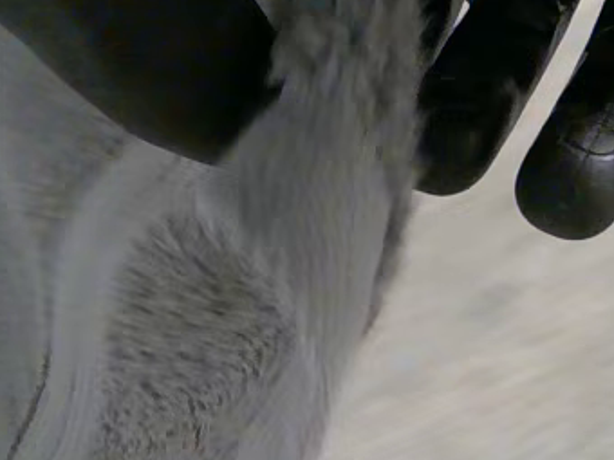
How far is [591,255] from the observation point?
54.1 cm

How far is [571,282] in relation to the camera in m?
0.538

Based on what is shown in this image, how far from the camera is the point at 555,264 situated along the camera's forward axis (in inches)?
21.45

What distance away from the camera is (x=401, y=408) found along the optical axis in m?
0.539

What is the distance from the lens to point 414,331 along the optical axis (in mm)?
554

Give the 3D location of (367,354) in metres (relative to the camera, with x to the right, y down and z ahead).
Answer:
(0.048, 0.098, 0.558)

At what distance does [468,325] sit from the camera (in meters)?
0.545

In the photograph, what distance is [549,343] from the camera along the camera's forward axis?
52.8cm

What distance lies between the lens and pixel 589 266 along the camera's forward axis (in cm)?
53.8

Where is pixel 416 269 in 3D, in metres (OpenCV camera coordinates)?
(0.088, 0.032, 0.568)

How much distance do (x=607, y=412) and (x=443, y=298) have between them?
146 millimetres

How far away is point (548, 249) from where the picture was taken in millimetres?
549

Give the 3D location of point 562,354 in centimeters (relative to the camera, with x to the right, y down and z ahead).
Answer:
(19.2, 9.4, 52.4)
